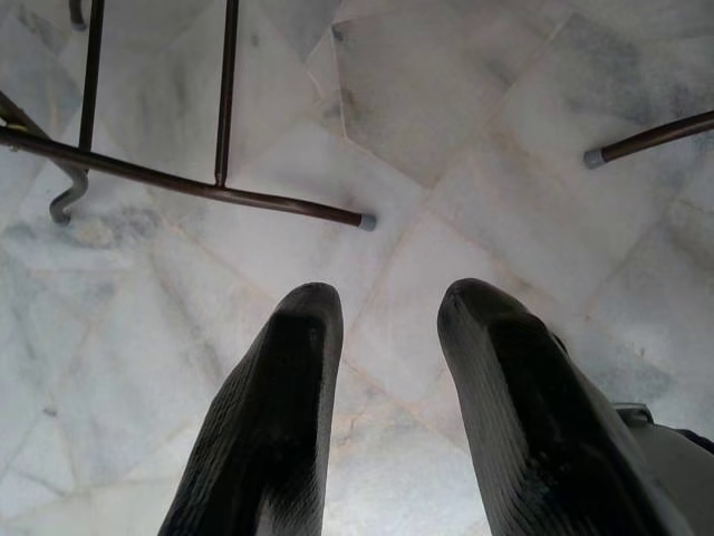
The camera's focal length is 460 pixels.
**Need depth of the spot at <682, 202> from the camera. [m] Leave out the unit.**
0.614

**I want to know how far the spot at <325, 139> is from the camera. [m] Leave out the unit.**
0.762

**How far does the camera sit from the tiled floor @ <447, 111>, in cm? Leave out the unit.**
71.0

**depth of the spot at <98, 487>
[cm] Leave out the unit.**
82.4

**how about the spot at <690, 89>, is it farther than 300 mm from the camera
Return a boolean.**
True

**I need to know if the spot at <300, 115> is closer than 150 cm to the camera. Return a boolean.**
True

